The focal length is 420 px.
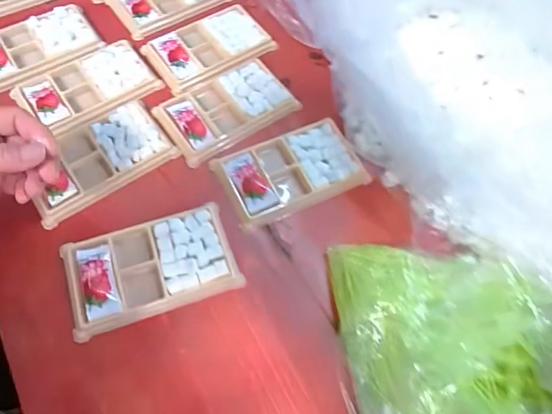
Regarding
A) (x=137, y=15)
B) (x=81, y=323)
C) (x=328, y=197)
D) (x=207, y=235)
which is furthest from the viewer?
(x=137, y=15)

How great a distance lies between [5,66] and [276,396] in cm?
41.1

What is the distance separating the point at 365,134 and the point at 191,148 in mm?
178

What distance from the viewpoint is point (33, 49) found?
0.414 meters

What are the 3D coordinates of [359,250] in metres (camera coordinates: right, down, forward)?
(0.069, 0.036, 0.376)

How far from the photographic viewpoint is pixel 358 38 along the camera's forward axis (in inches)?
15.33

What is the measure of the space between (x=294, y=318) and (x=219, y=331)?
2.48 inches

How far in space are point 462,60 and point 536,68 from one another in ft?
0.220

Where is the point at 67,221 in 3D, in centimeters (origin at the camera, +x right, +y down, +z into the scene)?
(-18.8, 1.3, 35.6)

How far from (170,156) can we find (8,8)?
28.9 centimetres

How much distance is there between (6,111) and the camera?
0.878 feet

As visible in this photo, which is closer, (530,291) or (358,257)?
(530,291)

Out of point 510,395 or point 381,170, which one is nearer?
point 510,395

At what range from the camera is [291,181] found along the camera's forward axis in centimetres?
39.8

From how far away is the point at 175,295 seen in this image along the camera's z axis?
0.333 meters

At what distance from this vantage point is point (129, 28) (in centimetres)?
45.7

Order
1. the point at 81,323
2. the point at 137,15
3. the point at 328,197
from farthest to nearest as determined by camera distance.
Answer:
the point at 137,15
the point at 328,197
the point at 81,323

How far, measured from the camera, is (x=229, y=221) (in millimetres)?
379

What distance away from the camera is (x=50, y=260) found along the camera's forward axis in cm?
33.6

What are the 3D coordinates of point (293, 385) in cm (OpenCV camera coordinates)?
(1.0, 13.4, 33.9)

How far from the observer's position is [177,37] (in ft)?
1.466

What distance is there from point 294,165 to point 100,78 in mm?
221

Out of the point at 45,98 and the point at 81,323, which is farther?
the point at 45,98
